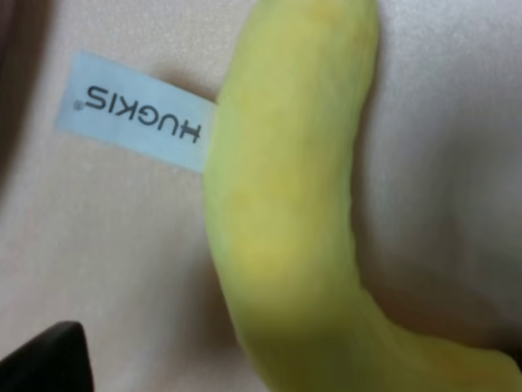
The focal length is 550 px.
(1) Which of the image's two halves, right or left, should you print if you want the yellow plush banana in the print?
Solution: Right.
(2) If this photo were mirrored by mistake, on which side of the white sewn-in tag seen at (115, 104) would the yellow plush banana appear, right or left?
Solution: Left.
